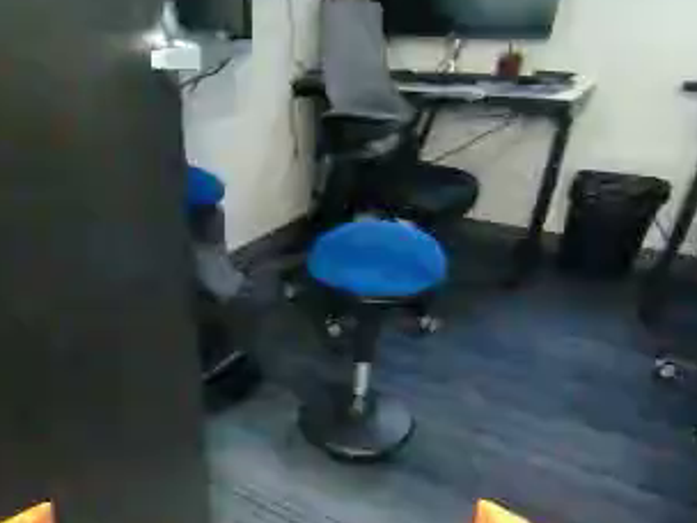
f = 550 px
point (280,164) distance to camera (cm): 288.6
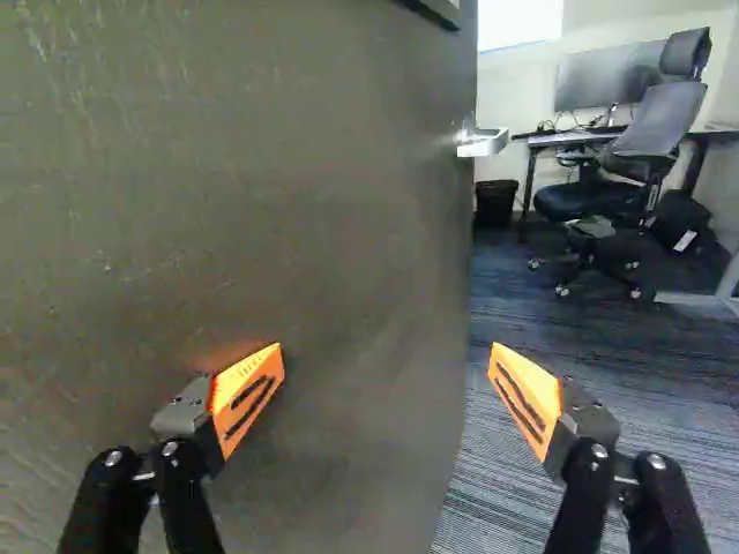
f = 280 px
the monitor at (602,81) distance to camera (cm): 196.0
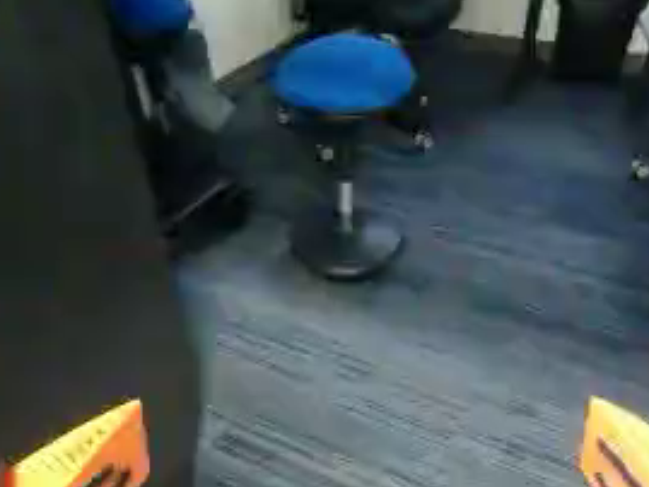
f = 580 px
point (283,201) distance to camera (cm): 193.9
